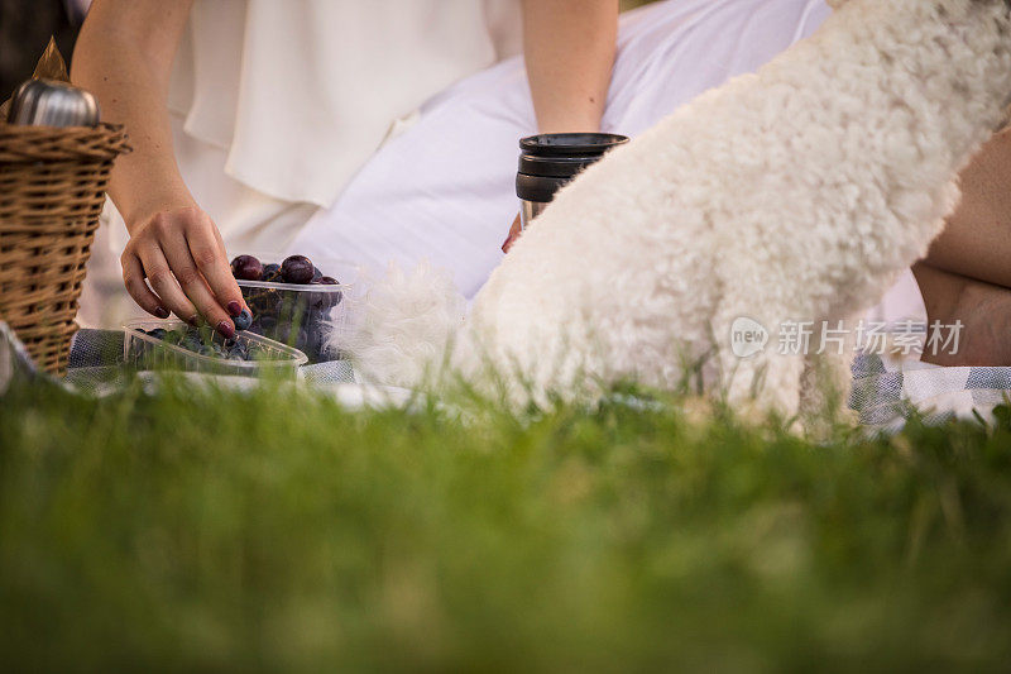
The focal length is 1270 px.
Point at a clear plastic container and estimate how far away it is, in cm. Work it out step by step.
Location: (209, 364)
Endpoints: (123, 344), (303, 364)
Apparent size = sqrt((303 - 123)**2 + (364 - 344)**2) = 181 px
Actual size ~ 14.9 cm
Depth = focal length * actual size / apparent size = 1270 * 14.9 / 181 = 104.5 cm
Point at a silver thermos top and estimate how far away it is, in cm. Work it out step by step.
Location: (53, 105)
Endpoints: (10, 101), (97, 109)
Apparent size = sqrt((97 - 10)**2 + (109 - 101)**2) = 87 px
Actual size ~ 6.1 cm
Depth = focal length * actual size / apparent size = 1270 * 6.1 / 87 = 89.0 cm
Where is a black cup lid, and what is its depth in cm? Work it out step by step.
Location: (564, 152)
Endpoints: (520, 161), (627, 140)
Apparent size = sqrt((627 - 520)**2 + (161 - 140)**2) = 109 px
Actual size ~ 9.1 cm
Depth = focal length * actual size / apparent size = 1270 * 9.1 / 109 = 106.0 cm
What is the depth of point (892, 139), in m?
0.852
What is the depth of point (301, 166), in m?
1.520
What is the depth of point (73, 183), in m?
0.899
